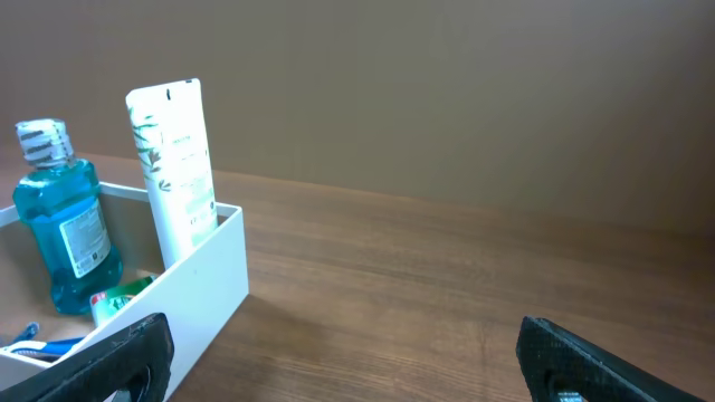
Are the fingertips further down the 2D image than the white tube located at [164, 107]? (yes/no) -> yes
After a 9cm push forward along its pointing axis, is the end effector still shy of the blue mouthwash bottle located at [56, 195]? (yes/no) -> yes
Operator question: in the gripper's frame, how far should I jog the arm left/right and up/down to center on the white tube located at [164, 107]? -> 13.6cm left, 2.5cm up
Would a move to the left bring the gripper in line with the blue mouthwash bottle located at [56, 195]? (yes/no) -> yes
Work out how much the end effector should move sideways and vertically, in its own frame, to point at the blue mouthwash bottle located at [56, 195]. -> 24.2cm left, 4.6cm down
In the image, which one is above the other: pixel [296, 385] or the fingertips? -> the fingertips
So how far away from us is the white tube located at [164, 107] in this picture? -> 25.6cm
